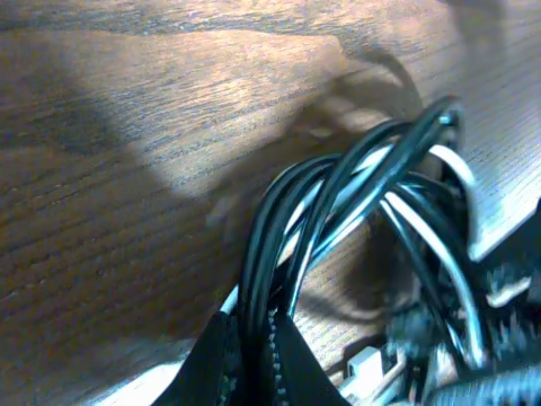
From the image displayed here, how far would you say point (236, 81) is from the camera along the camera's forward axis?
0.292 ft

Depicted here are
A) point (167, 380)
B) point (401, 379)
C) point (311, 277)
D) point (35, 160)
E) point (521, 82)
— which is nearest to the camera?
point (35, 160)

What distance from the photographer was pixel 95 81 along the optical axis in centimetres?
7.0

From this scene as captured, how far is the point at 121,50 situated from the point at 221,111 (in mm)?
26

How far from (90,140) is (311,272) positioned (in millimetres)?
76

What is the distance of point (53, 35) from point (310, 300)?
0.324ft

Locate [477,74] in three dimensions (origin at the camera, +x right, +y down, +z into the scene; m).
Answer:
(0.087, -0.054, 0.158)

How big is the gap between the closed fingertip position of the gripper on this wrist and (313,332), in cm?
3.7

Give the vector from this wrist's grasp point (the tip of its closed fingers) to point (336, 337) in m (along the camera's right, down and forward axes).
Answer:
(0.029, 0.014, 0.037)

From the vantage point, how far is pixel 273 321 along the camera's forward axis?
0.281 ft

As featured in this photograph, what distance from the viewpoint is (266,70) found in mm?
94

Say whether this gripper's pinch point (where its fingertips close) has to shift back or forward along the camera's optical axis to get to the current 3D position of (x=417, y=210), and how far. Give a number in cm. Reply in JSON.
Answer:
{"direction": "forward", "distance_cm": 2.6}

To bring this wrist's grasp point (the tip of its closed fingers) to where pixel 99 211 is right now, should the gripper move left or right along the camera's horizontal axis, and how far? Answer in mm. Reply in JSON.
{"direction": "left", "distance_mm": 30}

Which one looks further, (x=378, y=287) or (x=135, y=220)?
(x=378, y=287)

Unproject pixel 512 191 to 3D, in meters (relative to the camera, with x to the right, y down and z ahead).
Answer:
(0.130, -0.006, 0.203)

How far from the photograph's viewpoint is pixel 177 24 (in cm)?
7.8

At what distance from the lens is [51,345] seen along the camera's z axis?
2.91 inches

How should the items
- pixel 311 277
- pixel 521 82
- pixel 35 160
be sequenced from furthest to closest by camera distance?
pixel 521 82, pixel 311 277, pixel 35 160

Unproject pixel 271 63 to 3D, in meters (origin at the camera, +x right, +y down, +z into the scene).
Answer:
(0.000, -0.036, 0.094)

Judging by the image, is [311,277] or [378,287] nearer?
[311,277]

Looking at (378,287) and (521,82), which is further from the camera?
(521,82)

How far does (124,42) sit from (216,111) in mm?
25

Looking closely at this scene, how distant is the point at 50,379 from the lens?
0.246ft

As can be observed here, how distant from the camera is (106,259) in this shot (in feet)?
0.255

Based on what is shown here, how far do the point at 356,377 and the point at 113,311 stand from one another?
9.6cm

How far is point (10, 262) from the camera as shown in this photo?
67 mm

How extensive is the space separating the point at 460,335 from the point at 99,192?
116 mm
